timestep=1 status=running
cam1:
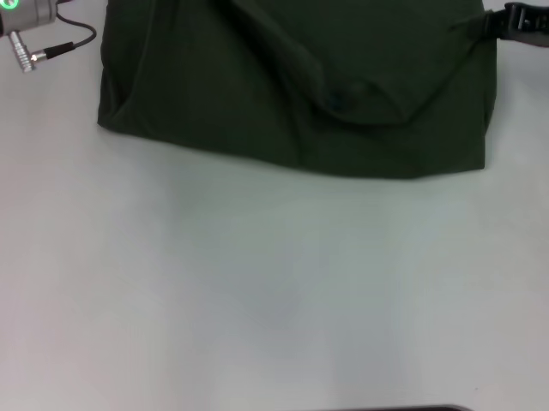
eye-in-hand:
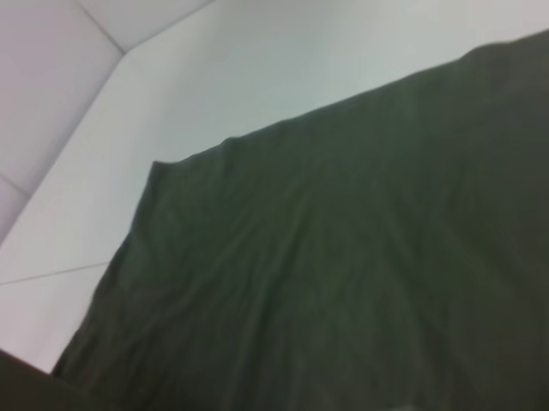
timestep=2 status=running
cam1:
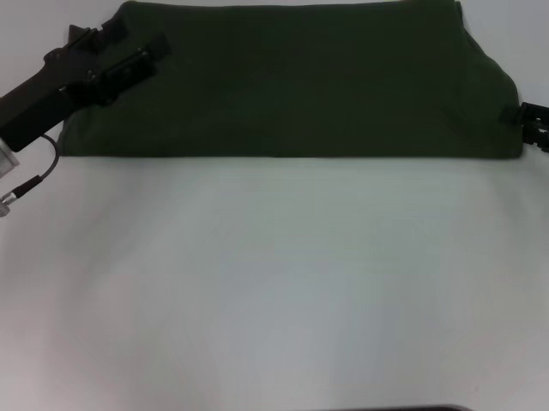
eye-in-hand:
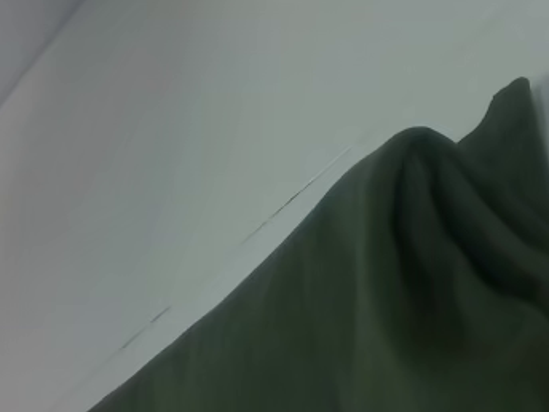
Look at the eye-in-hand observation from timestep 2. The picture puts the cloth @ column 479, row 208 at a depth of 31.0 cm.
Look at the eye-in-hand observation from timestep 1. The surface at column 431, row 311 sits 31.9 cm from the camera.
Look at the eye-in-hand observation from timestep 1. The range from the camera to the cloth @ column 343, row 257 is 39.4 cm.
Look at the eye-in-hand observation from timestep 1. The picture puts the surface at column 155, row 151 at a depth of 73.7 cm.
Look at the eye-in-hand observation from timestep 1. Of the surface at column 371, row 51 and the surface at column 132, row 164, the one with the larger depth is the surface at column 132, row 164.
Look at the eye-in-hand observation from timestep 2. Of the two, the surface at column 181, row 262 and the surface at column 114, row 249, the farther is the surface at column 114, row 249.
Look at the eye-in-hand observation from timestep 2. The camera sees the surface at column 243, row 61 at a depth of 61.9 cm.
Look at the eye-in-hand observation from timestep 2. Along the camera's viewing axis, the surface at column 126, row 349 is 54.8 cm out.
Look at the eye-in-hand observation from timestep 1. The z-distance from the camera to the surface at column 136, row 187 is 70.4 cm.
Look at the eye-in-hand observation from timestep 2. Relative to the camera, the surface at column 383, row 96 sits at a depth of 44.8 cm.
